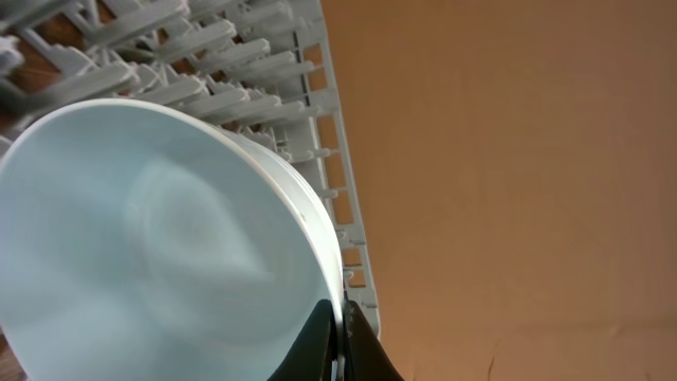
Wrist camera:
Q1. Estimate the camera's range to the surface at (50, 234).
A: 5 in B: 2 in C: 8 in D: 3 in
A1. A: 5 in

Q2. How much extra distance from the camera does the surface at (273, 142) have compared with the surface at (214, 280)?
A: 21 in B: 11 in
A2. B: 11 in

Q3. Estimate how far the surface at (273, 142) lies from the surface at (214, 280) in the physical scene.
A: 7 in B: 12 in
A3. B: 12 in

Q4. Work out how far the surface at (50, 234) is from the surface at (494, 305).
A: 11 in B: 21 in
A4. B: 21 in

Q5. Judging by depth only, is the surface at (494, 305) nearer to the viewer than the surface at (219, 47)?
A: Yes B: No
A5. B: No

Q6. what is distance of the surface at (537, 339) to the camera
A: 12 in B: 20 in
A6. B: 20 in

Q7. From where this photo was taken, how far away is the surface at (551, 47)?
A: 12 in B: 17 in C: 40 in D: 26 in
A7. B: 17 in

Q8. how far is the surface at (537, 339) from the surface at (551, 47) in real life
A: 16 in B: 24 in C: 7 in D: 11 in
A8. A: 16 in

